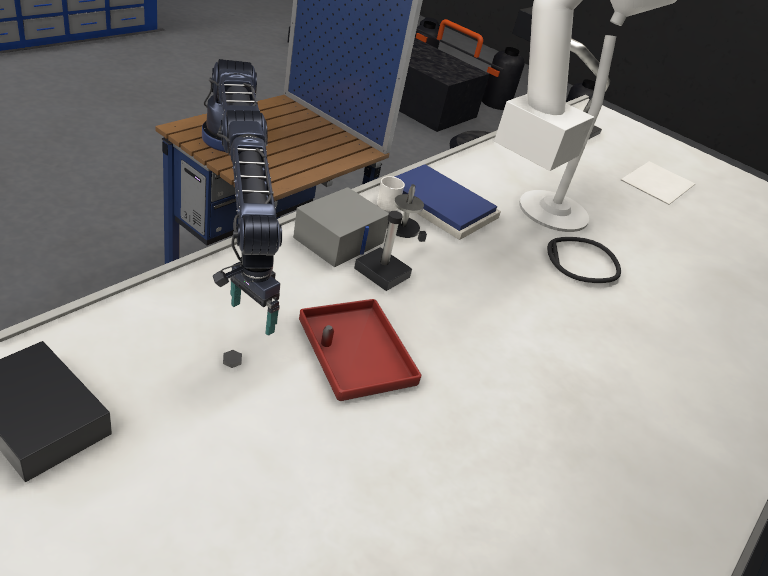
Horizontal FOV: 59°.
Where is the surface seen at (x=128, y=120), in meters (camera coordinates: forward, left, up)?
(4.050, 1.525, 0.999)

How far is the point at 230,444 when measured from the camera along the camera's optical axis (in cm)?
144.0

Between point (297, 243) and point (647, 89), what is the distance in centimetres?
457.5

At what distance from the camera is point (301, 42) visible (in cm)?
257.8

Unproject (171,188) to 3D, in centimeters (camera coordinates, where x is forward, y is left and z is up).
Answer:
(248.5, 77.8, 36.4)

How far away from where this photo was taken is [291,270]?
6.356 feet

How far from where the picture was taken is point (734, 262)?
8.051 feet

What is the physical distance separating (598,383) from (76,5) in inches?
175.52

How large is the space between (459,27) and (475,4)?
1485 millimetres

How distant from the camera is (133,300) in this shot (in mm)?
1722

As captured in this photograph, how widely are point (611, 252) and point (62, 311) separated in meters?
1.69

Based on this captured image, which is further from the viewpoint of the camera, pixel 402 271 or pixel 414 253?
pixel 414 253

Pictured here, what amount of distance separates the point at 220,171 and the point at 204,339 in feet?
2.48

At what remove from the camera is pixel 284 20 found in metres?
5.92

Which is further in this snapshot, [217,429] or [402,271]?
[402,271]

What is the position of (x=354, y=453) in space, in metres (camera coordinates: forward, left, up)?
(1.482, 0.064, -0.361)

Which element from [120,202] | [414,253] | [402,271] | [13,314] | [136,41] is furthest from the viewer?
[136,41]

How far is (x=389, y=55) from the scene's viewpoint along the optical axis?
232.7cm

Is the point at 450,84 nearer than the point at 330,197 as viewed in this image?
No

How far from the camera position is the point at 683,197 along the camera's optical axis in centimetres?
279.5

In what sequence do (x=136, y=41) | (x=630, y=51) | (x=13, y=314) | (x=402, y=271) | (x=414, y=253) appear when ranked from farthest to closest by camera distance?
(x=630, y=51), (x=136, y=41), (x=13, y=314), (x=414, y=253), (x=402, y=271)

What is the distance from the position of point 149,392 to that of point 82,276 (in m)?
1.65

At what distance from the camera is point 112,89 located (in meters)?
4.32
